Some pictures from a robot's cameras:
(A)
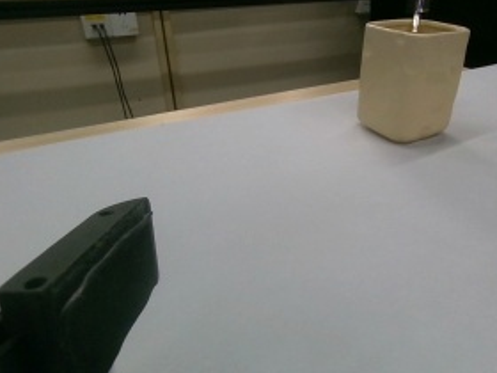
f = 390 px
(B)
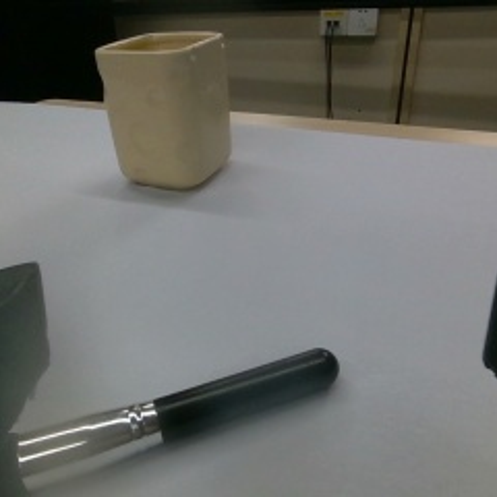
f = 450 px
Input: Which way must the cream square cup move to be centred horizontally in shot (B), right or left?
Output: right
